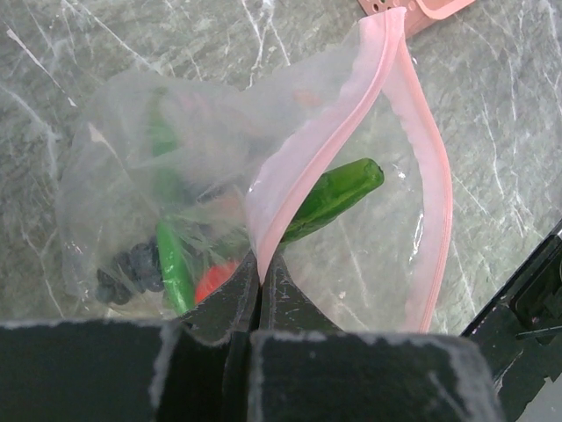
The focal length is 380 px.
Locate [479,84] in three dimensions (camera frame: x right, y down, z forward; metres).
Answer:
(0.251, -0.159, 0.474)

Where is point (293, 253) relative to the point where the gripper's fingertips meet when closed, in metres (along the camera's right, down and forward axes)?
(0.019, 0.026, 0.249)

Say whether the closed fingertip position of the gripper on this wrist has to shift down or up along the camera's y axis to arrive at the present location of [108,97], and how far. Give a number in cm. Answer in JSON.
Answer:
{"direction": "up", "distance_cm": 12.9}

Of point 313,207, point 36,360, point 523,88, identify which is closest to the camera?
point 36,360

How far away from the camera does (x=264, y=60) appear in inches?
16.17

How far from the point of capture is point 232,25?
405 millimetres

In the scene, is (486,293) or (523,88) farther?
(523,88)

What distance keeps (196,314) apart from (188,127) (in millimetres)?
322

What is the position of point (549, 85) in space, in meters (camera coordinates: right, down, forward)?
(0.360, -0.168, 0.501)

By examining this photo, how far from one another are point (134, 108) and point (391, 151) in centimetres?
28.0

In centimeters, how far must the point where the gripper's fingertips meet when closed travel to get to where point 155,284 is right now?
24.4

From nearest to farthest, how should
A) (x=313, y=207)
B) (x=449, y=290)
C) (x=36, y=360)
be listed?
(x=36, y=360) → (x=313, y=207) → (x=449, y=290)

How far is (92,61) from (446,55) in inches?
15.88

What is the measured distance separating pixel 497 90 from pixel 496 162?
0.093 meters

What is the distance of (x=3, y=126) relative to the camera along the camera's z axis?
1.135ft

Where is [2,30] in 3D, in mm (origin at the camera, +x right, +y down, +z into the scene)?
(-260, -168, 353)

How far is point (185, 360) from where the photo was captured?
0.128 feet

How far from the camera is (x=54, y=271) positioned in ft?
1.131

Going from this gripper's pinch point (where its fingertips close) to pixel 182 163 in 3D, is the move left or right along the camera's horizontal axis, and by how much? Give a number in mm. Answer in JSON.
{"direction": "left", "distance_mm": 91}

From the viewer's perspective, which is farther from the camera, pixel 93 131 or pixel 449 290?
pixel 449 290

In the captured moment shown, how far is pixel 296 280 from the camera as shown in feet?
1.300

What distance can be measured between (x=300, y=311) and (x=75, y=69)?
1.245 feet

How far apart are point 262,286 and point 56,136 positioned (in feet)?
1.102

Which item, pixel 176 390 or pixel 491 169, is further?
pixel 491 169

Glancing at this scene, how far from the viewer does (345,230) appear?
0.414m

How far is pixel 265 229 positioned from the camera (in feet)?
0.393

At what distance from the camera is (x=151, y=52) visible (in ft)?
1.257
